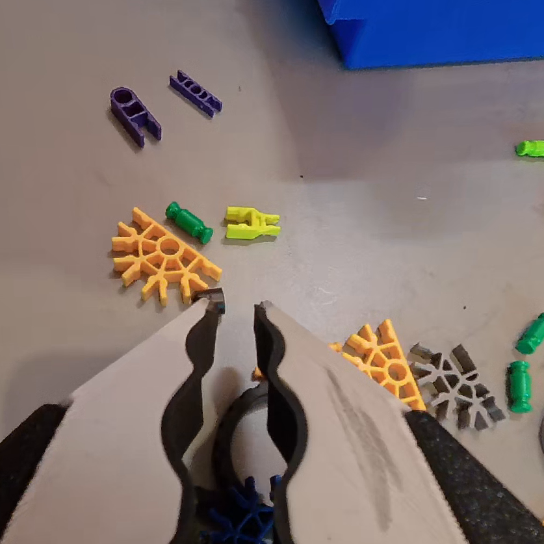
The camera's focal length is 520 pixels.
What's the camera's distance to the spot at pixel (335, 356)?
Options: 11.0 centimeters | 3.9 centimeters | 18.5 centimeters | 6.6 centimeters
11.0 centimeters
Compared with the spot at pixel (295, 49), is the spot at pixel (245, 166) farther from the camera?
Options: No | Yes
No
Who's closer to the camera, the spot at pixel (360, 358) or the spot at pixel (427, 122)?
Options: the spot at pixel (360, 358) | the spot at pixel (427, 122)
the spot at pixel (360, 358)
Say the depth of the spot at pixel (247, 132).
Options: 21.8 centimeters | 13.5 centimeters
21.8 centimeters
Range to the spot at pixel (103, 183)?
Options: 12.9 centimeters | 8.7 centimeters | 19.3 centimeters
19.3 centimeters
